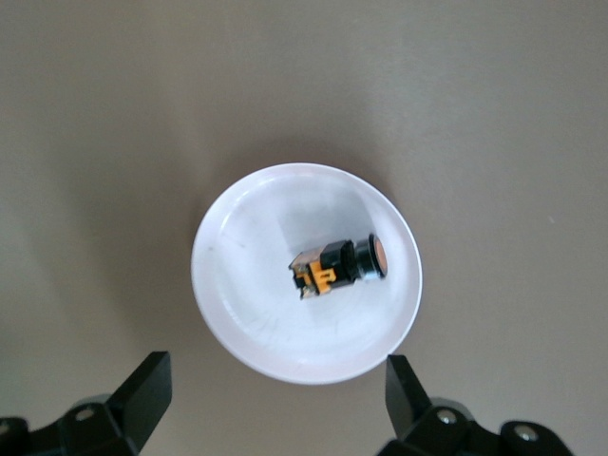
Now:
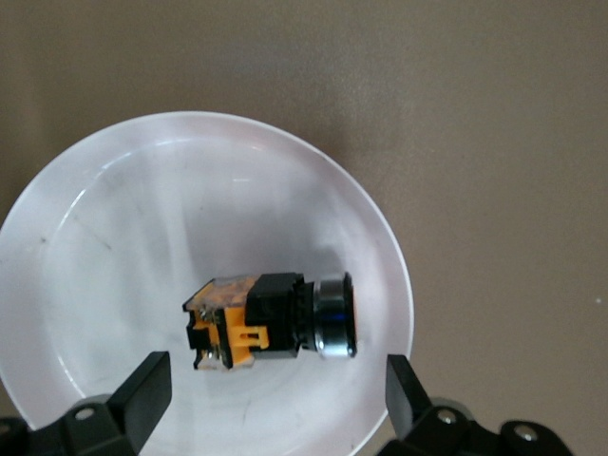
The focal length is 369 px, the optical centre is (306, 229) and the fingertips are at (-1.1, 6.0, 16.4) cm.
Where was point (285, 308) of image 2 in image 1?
[340, 258]
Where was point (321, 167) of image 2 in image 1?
[347, 179]
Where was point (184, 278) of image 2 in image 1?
[286, 254]
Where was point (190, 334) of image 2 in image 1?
[295, 281]
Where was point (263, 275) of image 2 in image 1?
[328, 244]
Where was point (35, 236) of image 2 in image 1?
[206, 247]
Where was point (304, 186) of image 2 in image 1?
[341, 190]
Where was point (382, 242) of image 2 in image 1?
[391, 212]
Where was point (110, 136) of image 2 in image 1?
[234, 188]
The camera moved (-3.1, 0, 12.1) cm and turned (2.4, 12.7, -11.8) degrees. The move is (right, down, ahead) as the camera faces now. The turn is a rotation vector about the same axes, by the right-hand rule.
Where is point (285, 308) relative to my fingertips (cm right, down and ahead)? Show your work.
Match in image 1: (340, 258)
Lens distortion: small
Without the rotation = (340, 258) rotated by (-2.4, -12.7, 11.8) degrees = (250, 272)
Shift in y = 272 - 308 = -36 px
Pixels from centre = 272 - 229 = 43 px
Depth = (focal length · move down - pixels from centre · move ahead) / shift = (369 · 0 - 43 · 12.1) / (-36) = (0 - 520.3) / (-36) = -520.3 / (-36) = 14.5 cm
Right of the camera = (x - centre x) · depth / focal length = (285 - 306) · 14.5 / 369 = -0.8 cm
Down from the camera = (y - centre y) · depth / focal length = (308 - 229) · 14.5 / 369 = 3.1 cm
Offset = (right, down, depth) - fingertips = (-0.8, 3.1, 14.5) - (-1.1, 6.0, 16.4) = (0.3, -2.9, -1.9) cm
Between the fingers? no
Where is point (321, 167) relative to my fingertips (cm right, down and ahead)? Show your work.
Match in image 1: (347, 179)
Lens distortion: small
Without the rotation = (347, 179) rotated by (-2.4, -12.7, 11.8) degrees = (273, 196)
Shift in x = 273 - 321 = -48 px
Pixels from centre = 273 - 306 = -33 px
Depth = (focal length · move right - pixels from centre · move ahead) / shift = (369 · (-3.1) - (-33) · 12.1) / (-48) = (-1143.9 - (-399.3)) / (-48) = -744.6 / (-48) = 15.5 cm
Right of the camera = (x - centre x) · depth / focal length = (321 - 306) · 15.5 / 369 = 0.6 cm
Down from the camera = (y - centre y) · depth / focal length = (167 - 229) · 15.5 / 369 = -2.6 cm
Offset = (right, down, depth) - fingertips = (0.6, -2.6, 15.5) - (-1.1, 6.0, 16.4) = (1.7, -8.6, -0.9) cm
Between the fingers? no
